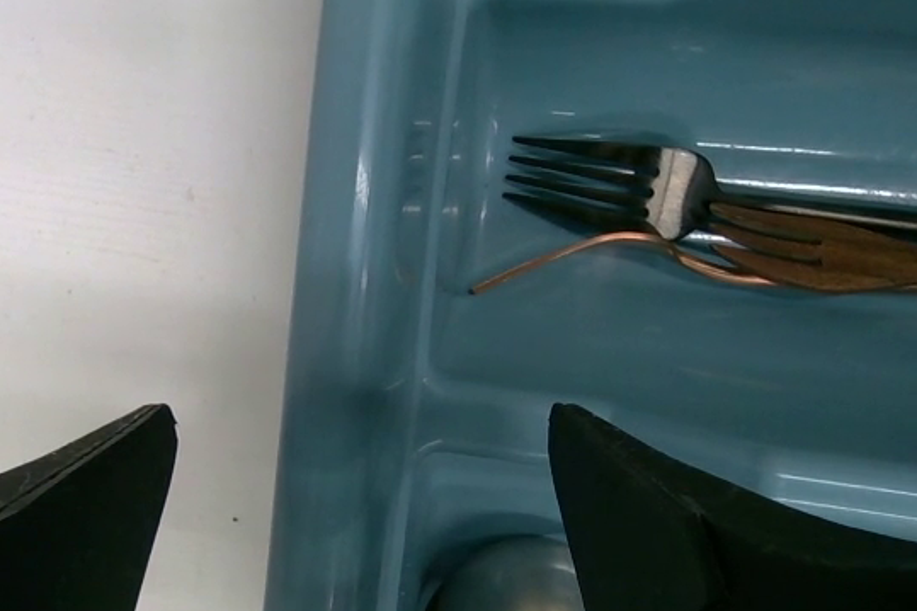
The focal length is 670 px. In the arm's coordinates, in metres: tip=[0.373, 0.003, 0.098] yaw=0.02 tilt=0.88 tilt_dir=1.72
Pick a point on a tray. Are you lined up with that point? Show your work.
Tray: at (757, 46)
Spot straight below the gripper: (356, 418)
Offset right in the image ≈ 0.102 m
Offset up in the image ≈ 0.096 m
Image right, in the arm's axes = (cos(yaw), sin(yaw)) = (cos(0.02), sin(0.02)) = (1.000, 0.020)
Image up, in the arm's axes = (-sin(yaw), cos(yaw)) = (-0.020, 1.000)
Move = offset right · image right + offset up · image up = 0.102 · (1.000, 0.020) + 0.096 · (-0.020, 1.000) = (0.100, 0.098) m
Goal = tip + move = (0.373, 0.003) + (0.100, 0.098) = (0.473, 0.101) m
Distance to move = √(0.100² + 0.098²) = 0.140 m
Lined up (within 0.02 m)? 0.140 ≥ 0.02, so no
